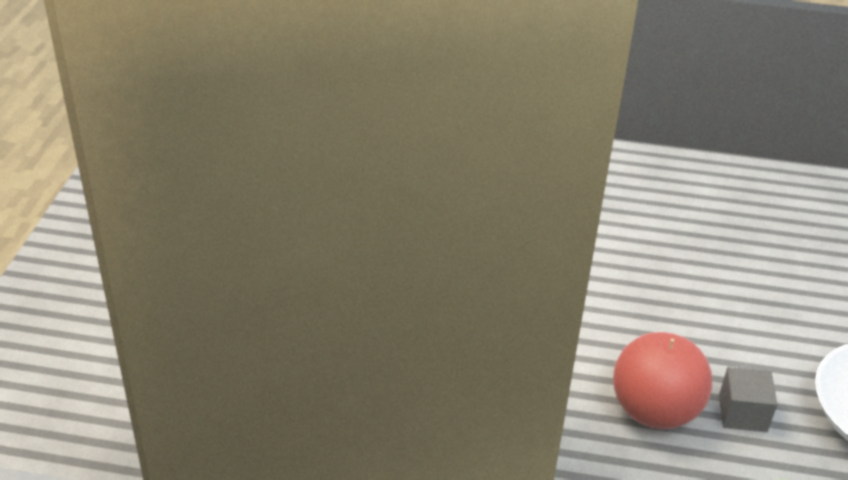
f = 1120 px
Along the camera's viewing axis, the block at (x=747, y=399) is 93.5 cm out.
From the viewpoint of this photo, point (x=484, y=74) is 49.1 cm away.
Point (x=521, y=292) is at a depth of 58.0 cm.
Of point (x=85, y=350) and point (x=447, y=208), the camera is closer to point (x=447, y=208).
Point (x=646, y=319) sits 105.9 cm from the camera.
